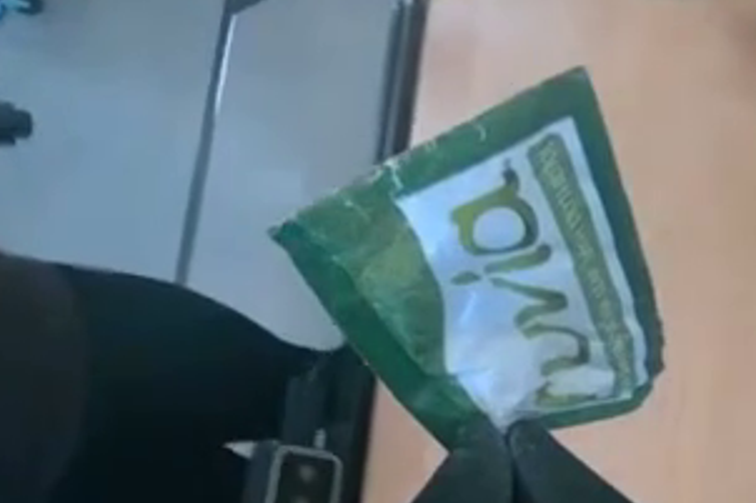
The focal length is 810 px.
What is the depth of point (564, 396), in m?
0.103
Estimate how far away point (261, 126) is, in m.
1.962
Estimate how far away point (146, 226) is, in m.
2.241
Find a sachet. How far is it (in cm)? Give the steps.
Position in the image: (494, 261)
Endpoints: (423, 145), (566, 426)
Span in pixels = √((566 - 423)² + (426 - 145)²) = 315 px
Physical span ≈ 4.0 cm
Distance = focal length · physical span / span in pixels = 810 · 4.0 / 315 = 10.3 cm
